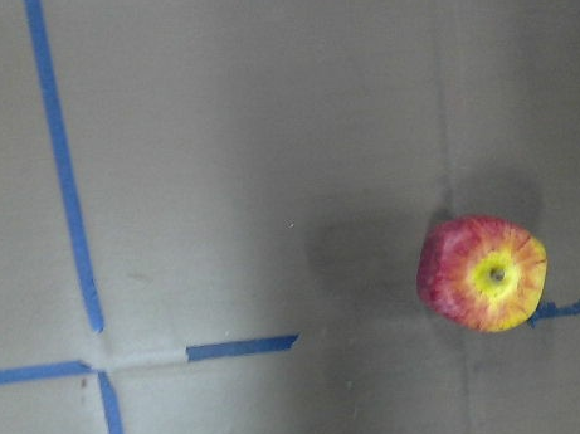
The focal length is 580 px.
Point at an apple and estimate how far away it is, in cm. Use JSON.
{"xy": [483, 267], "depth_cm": 31.2}
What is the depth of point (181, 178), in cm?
36.3
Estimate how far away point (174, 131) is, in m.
0.36
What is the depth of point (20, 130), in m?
0.36
